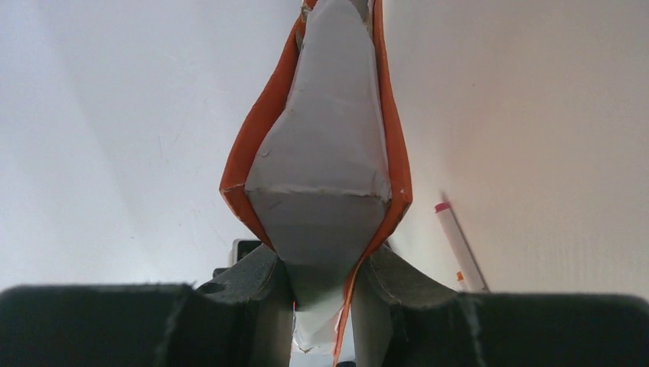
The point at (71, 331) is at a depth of 1.2 inches.
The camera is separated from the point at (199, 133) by 26.0 inches.
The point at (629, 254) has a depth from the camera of 5.8 inches.
